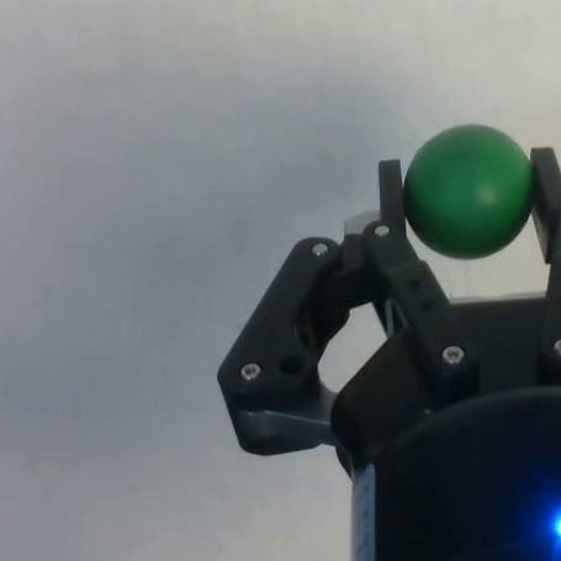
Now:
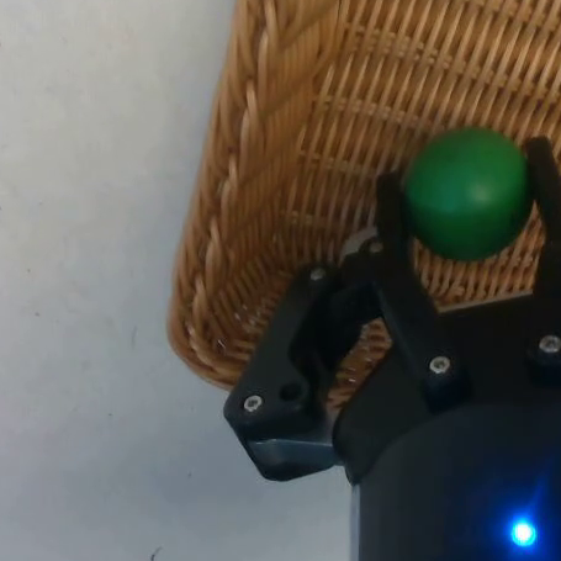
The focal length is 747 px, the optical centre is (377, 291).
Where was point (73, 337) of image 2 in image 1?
hidden
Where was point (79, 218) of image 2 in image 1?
hidden
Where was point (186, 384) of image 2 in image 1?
hidden
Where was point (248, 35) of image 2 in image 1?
out of view
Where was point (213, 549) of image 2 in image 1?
out of view
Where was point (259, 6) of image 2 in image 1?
out of view
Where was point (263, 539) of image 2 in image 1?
out of view
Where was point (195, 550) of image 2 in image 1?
out of view
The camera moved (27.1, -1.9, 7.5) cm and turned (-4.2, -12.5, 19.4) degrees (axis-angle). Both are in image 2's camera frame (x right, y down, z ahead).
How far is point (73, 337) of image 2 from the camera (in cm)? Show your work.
Same point in image 1: hidden, so can't triangulate
Estimated depth: about 35.1 cm
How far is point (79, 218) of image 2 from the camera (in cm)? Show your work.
Same point in image 1: hidden, so can't triangulate
Estimated depth: about 31.3 cm
